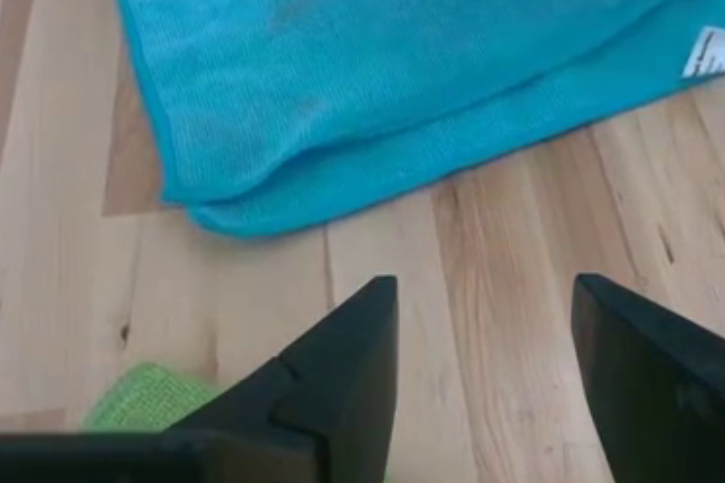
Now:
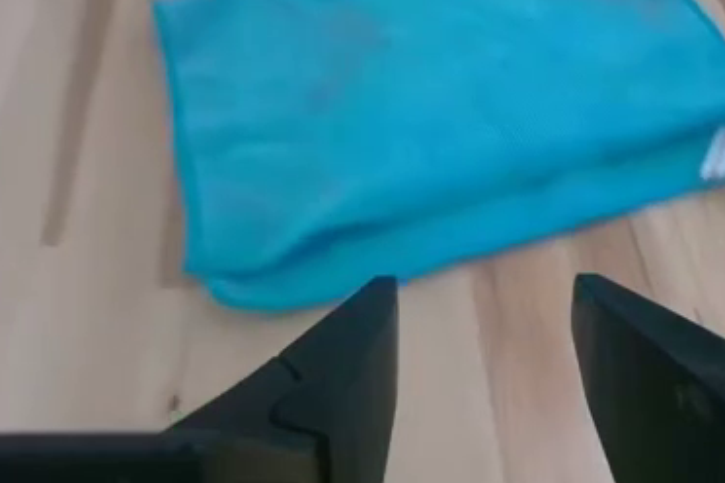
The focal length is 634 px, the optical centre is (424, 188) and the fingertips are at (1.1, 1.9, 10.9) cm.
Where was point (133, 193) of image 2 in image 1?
[82, 120]
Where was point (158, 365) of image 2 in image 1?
[109, 291]
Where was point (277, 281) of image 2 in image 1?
[254, 206]
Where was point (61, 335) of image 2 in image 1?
[3, 265]
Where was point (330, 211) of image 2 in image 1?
[307, 132]
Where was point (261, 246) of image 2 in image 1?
[240, 173]
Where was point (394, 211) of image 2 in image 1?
[368, 129]
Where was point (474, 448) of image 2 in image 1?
[435, 367]
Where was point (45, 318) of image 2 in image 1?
out of view
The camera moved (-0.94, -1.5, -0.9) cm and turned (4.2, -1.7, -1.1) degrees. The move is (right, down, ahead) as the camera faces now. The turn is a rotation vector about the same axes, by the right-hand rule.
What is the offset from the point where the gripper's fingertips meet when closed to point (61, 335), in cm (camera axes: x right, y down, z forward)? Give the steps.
In image 1: (3, 265)
Lens distortion: small
Corrected for the turn = (3, 265) rotated by (-4.2, 1.7, 1.1) degrees = (23, 303)
Parallax in x = 23 - 61 = -38 px
Pixels from centre = 23 - 424 = -401 px
Depth = (focal length × move right - pixels from centre × move ahead) / parallax = (634 × (-0.94) - (-401) × (-0.9)) / (-38) = (-595.96 - 360.9) / (-38) = -956.86 / (-38) = 25.2 cm
Right of the camera ≈ -14.6 cm
Down from the camera ≈ 5.9 cm
From the fingertips = (right, down, depth) - fingertips = (-14.6, 5.9, 25.2) - (1.1, 1.9, 10.9) = (-15.7, 4.0, 14.3) cm
Between the fingers? no
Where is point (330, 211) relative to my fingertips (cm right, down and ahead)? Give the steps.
In image 1: (307, 132)
Lens distortion: small
Corrected for the turn = (307, 132) rotated by (-4.2, 1.7, 1.1) degrees = (327, 177)
Parallax in y = 177 - 211 = -34 px
Pixels from centre = 177 - 188 = -11 px
Depth = (focal length × move down - pixels from centre × move ahead) / parallax = (634 × (-1.5) - (-11) × (-0.9)) / (-34) = (-951 - 9.9) / (-34) = -960.9 / (-34) = 28.3 cm
Right of the camera = (x - centre x) × depth / focal length = (330 - 424) × 28.3 / 634 = -4.2 cm
Down from the camera = (y - centre y) × depth / focal length = (211 - 188) × 28.3 / 634 = 1.0 cm
From the fingertips = (right, down, depth) - fingertips = (-4.2, 1.0, 28.3) - (1.1, 1.9, 10.9) = (-5.3, -0.9, 17.4) cm
Between the fingers? no
